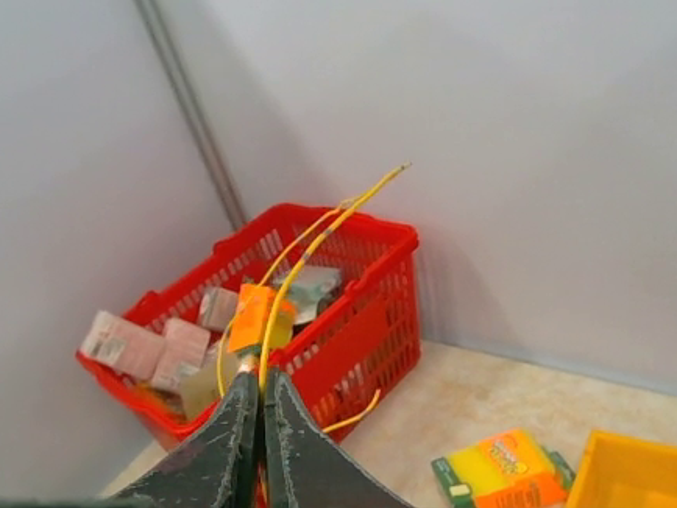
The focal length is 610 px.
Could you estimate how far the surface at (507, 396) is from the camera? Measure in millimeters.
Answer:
approx. 896 millimeters
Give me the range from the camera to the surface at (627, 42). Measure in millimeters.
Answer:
approx. 643 millimeters
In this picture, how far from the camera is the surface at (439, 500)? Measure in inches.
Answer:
approx. 30.5 inches
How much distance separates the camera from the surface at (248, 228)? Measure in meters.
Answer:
approx. 1.041 meters
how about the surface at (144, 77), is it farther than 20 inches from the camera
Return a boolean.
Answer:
true
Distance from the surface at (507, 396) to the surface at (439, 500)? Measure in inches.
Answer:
approx. 7.8 inches
